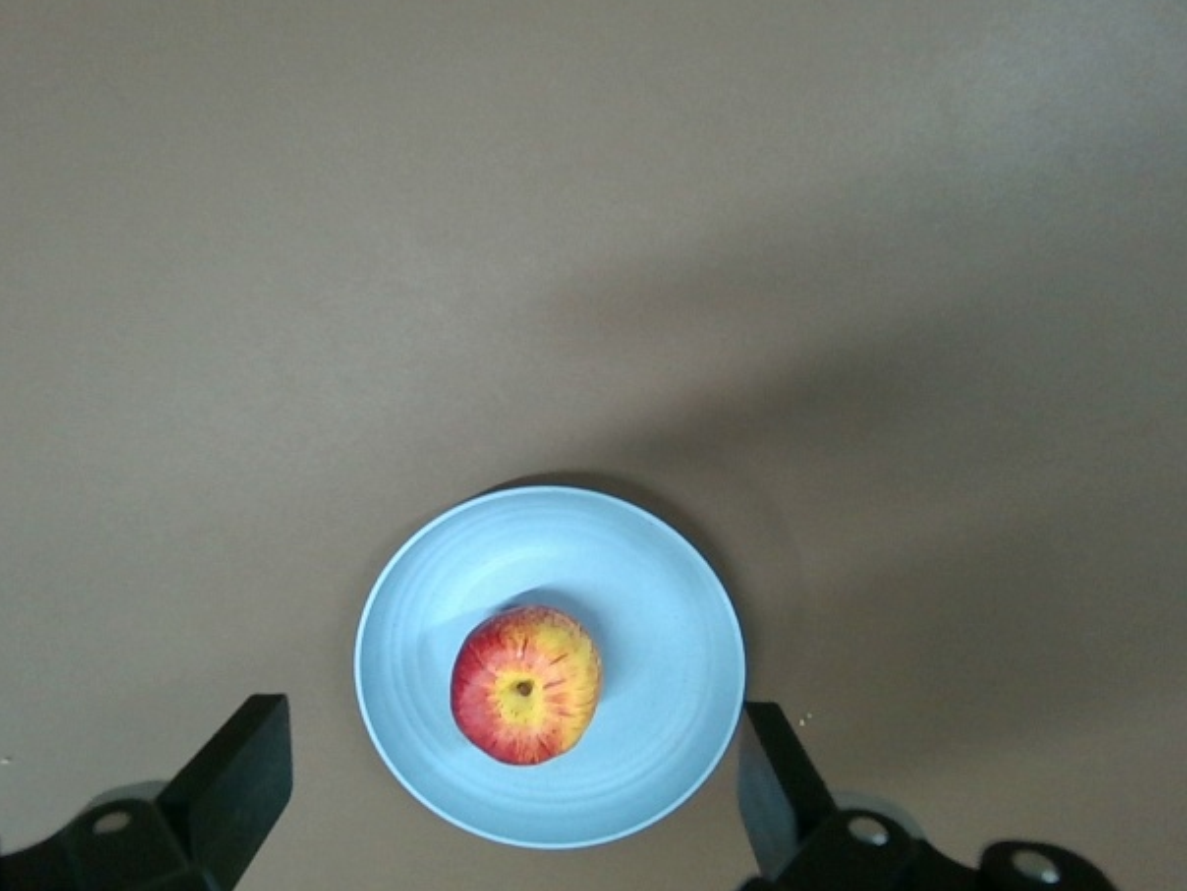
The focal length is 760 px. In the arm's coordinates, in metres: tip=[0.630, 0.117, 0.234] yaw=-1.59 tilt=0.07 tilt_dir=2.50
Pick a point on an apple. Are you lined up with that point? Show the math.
Apple: pixel (525, 685)
Spot straight below the gripper: (562, 518)
Error right in the image ≈ -0.017 m
Error up in the image ≈ -0.068 m
Image right, in the arm's axes = (cos(yaw), sin(yaw)) = (cos(-1.59), sin(-1.59)) = (-0.019, -1.000)
Image up, in the arm's axes = (-sin(yaw), cos(yaw)) = (1.000, -0.019)
Move = error right × image right + error up × image up = -0.017 × (-0.019, -1.000) + (-0.068) × (1.000, -0.019) = (-0.068, 0.018) m
Goal = tip + move = (0.630, 0.117) + (-0.068, 0.018) = (0.562, 0.135) m
Distance to move = √((-0.068)² + 0.018²) = 0.070 m
Lined up (within 0.02 m)? 0.070 ≥ 0.02, so no
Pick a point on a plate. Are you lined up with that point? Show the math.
Plate: pixel (667, 600)
Spot straight below the gripper: (562, 518)
Error right in the image ≈ 0.053 m
Error up in the image ≈ -0.046 m
Image right, in the arm's axes = (cos(yaw), sin(yaw)) = (cos(-1.59), sin(-1.59)) = (-0.019, -1.000)
Image up, in the arm's axes = (-sin(yaw), cos(yaw)) = (1.000, -0.019)
Move = error right × image right + error up × image up = 0.053 × (-0.019, -1.000) + (-0.046) × (1.000, -0.019) = (-0.047, -0.052) m
Goal = tip + move = (0.630, 0.117) + (-0.047, -0.052) = (0.583, 0.065) m
Distance to move = √((-0.047)² + (-0.052)²) = 0.070 m
Lined up (within 0.02 m)? 0.070 ≥ 0.02, so no
